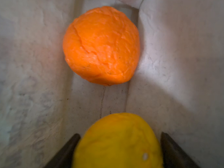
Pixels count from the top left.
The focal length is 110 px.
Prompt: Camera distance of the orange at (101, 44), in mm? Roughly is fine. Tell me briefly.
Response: Looks like 94 millimetres.

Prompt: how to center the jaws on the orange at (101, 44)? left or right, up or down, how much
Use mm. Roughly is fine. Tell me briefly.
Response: Jog 14 millimetres to the left and 68 millimetres up.

